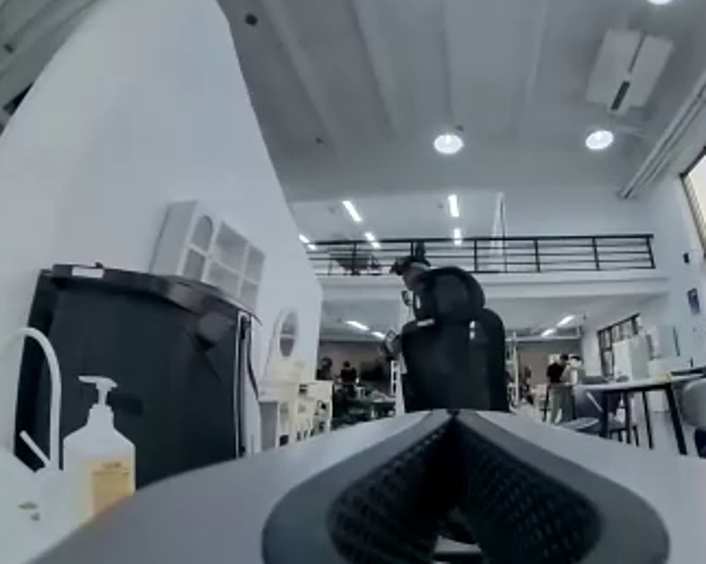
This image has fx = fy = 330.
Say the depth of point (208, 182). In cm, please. 266.7 cm from the camera.
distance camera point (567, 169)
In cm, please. It's about 514.0 cm away.
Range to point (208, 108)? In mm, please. 2574 mm.
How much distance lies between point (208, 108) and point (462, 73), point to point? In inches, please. 154.7 in
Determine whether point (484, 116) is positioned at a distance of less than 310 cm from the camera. No.
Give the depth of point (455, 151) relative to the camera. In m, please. I'd estimate 5.862 m.
